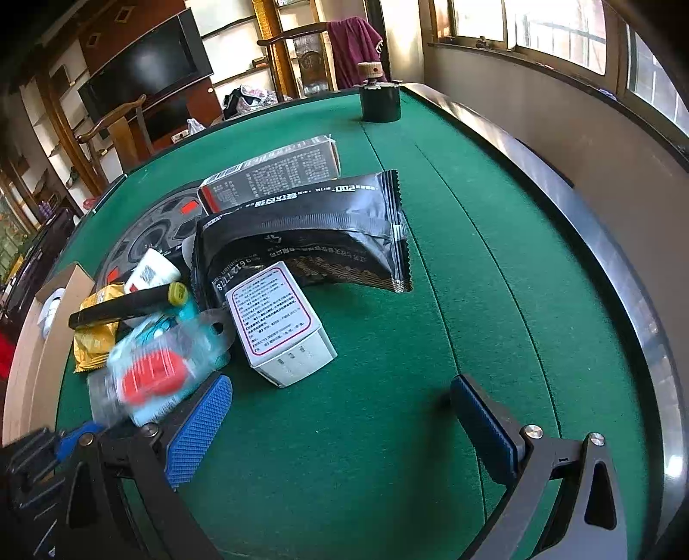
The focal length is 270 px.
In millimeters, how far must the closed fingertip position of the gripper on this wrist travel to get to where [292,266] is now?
61

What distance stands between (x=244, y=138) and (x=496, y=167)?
15.23 inches

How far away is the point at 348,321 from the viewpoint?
147mm

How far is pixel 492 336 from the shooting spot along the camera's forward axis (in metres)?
0.13

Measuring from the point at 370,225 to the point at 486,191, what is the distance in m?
0.14

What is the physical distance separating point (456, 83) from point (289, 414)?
1.81 metres

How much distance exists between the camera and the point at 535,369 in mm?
109

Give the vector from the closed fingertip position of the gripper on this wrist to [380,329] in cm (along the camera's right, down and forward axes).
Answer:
(2.1, -1.9, 1.1)

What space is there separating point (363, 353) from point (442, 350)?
1.63 inches

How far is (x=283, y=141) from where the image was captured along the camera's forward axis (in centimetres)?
32.2

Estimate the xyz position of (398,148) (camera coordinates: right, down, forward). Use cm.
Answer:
(6.5, -16.6, 25.8)

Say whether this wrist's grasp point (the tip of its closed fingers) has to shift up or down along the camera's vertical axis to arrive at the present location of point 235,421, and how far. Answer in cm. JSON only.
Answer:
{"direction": "down", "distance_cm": 3.0}

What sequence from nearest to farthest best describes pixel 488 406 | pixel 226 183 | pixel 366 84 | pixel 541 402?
pixel 488 406 < pixel 541 402 < pixel 226 183 < pixel 366 84

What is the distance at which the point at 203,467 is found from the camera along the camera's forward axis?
0.352 ft

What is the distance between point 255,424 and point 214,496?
0.165 feet

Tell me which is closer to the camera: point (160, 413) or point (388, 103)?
point (160, 413)

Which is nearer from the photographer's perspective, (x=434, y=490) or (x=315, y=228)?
(x=434, y=490)

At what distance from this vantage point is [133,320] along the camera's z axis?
0.476 feet

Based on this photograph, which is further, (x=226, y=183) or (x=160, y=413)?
(x=226, y=183)

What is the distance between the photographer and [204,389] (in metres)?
0.09

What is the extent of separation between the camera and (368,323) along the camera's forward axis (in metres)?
0.14

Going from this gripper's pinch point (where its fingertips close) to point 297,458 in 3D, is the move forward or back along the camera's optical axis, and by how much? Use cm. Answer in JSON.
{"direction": "back", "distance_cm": 2.2}

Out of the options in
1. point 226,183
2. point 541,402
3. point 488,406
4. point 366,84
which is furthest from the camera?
point 366,84

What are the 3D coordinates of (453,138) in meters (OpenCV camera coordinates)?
(0.139, -0.195, 0.264)

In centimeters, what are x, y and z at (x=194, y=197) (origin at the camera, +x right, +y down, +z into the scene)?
(-17.9, -12.2, 27.3)

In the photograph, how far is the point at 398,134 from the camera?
28.3cm

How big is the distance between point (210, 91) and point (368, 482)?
2.43 meters
